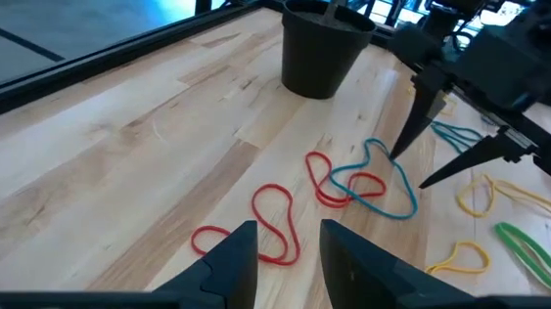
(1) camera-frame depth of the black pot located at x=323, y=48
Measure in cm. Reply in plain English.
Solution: 38.3 centimeters or so.
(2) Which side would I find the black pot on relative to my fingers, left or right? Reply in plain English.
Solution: From what I can see, right.
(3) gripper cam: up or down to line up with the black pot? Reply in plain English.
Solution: It's up.
